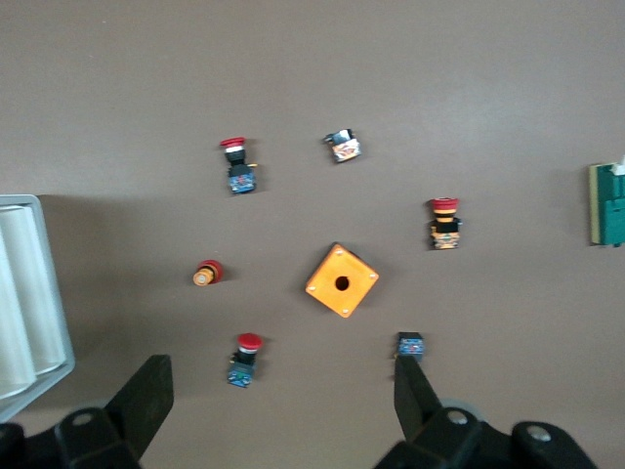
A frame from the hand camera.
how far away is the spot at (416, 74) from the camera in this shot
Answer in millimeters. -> 551 millimeters
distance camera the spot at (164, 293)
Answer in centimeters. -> 59.7 centimeters
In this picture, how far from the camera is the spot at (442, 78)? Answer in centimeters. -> 55.2 centimeters
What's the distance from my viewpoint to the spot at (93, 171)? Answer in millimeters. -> 568 millimeters
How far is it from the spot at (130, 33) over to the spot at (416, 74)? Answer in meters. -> 0.418 meters
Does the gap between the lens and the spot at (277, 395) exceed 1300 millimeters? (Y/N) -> N
